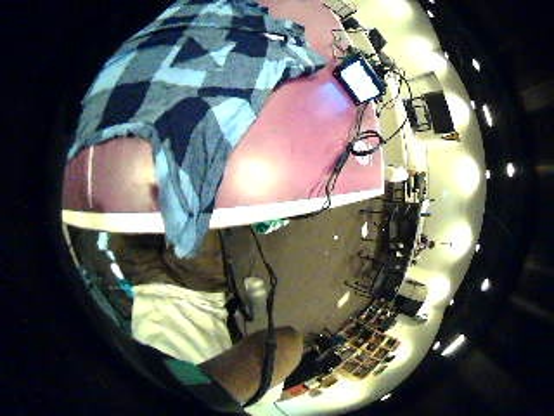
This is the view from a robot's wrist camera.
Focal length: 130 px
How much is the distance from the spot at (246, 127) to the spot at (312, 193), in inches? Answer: 6.3 inches
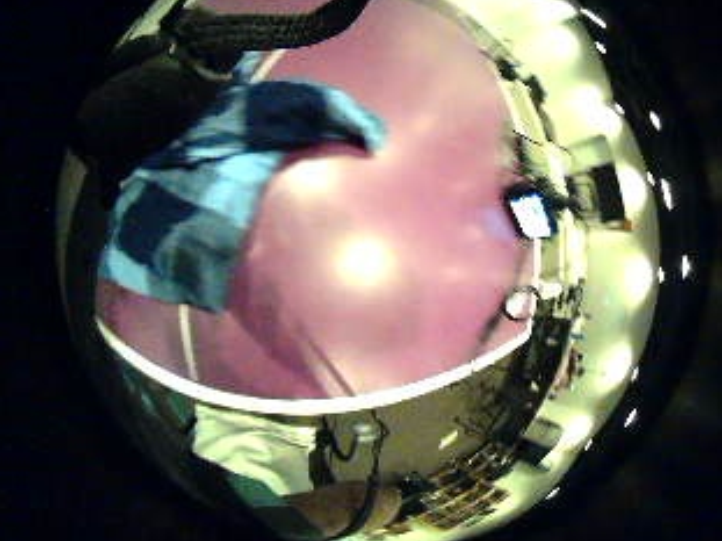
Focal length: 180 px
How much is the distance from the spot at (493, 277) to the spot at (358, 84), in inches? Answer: 17.1 inches
